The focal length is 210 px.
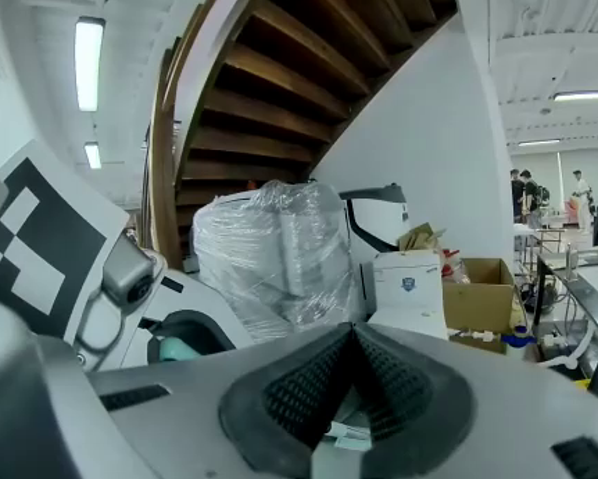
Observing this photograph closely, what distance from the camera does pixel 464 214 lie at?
1323 millimetres

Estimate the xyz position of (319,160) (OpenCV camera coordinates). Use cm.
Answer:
(19.1, -80.0, 203.6)

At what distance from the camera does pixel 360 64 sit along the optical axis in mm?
1321

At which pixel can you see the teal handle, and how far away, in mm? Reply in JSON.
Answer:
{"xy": [181, 347], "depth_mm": 141}

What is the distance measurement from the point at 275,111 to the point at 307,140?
0.553m

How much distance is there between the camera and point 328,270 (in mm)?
915

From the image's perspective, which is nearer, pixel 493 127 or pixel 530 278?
pixel 493 127

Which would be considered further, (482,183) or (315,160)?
(315,160)

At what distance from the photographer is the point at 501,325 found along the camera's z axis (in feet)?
2.736

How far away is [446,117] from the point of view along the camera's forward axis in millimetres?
1231

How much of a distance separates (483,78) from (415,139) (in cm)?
88.0

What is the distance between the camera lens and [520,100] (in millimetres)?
1953

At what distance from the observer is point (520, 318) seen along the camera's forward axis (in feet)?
2.661

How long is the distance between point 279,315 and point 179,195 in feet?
4.431

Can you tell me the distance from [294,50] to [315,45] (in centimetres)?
14.0

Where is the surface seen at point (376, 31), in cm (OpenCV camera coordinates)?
(49.4, -156.5, 107.0)

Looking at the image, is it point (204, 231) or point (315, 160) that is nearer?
point (204, 231)

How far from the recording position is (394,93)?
4.685ft
